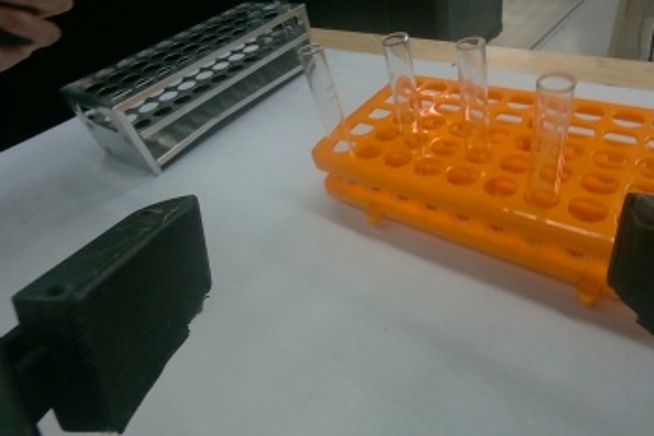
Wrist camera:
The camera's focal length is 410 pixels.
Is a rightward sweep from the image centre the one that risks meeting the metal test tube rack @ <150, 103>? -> no
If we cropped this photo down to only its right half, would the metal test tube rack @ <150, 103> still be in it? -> no
